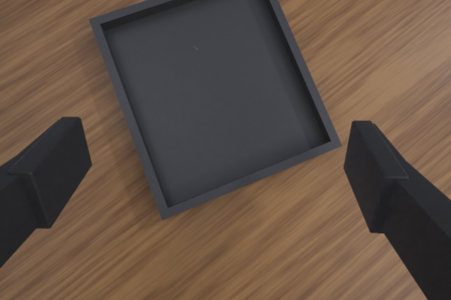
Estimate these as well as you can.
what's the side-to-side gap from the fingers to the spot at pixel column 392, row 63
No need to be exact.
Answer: 4 in right
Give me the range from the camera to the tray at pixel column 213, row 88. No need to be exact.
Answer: 7 in
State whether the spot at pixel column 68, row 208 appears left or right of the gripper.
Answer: Left
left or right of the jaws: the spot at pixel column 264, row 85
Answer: Right
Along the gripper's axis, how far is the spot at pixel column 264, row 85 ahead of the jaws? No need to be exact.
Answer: 2 in
